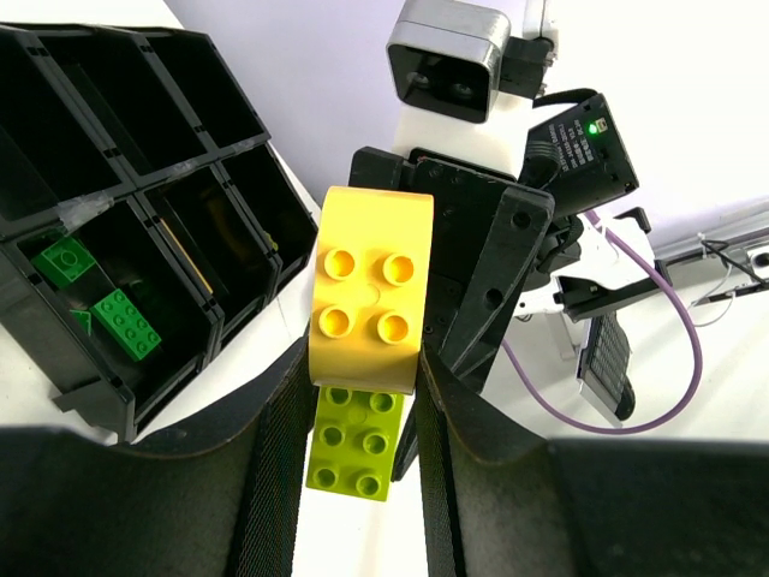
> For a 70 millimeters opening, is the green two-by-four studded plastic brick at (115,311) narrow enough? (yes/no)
yes
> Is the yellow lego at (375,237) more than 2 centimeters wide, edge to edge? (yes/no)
yes
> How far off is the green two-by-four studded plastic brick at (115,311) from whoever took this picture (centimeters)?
42.6 centimeters or so.
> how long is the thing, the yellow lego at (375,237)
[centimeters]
I make the yellow lego at (375,237) about 5.7 centimeters.
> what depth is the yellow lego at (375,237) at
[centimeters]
Depth: 13.1 centimeters.
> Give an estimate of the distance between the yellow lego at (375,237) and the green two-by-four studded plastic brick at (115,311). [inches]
The distance is about 15.1 inches.
